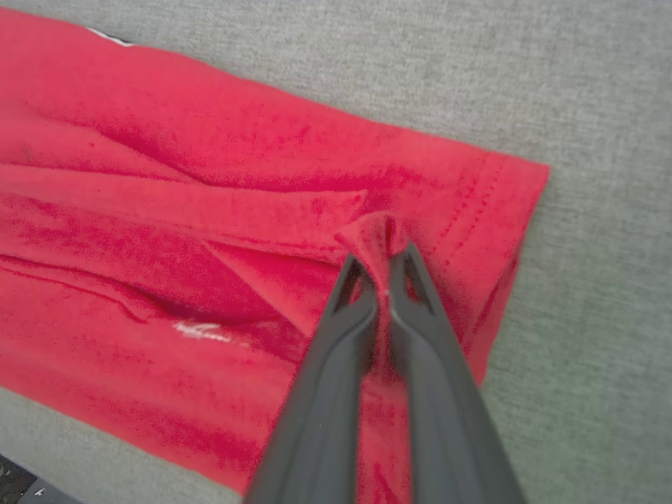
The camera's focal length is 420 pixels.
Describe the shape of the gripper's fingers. They are long and taper toward narrow tips.
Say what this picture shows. A dark gray gripper is pinching a fold of a red garment or cloth that lies on a gray fabric-like surface.
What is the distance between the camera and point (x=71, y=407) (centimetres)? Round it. Approximately 17 cm.
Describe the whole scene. A piece of red fabric with stitching near one end lies loosely folded and wrinkled on a gray, woven-looking surface. Two dark gripper fingers reach in from the bottom and pinch a bit of the fabric between their tips. There is a small whitish mark on the fabric to the left of the gripper, and something dark shows in the bottom left corner.
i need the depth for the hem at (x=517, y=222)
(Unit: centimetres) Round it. Approximately 12 cm.
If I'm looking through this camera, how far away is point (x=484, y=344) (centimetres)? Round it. Approximately 12 cm.
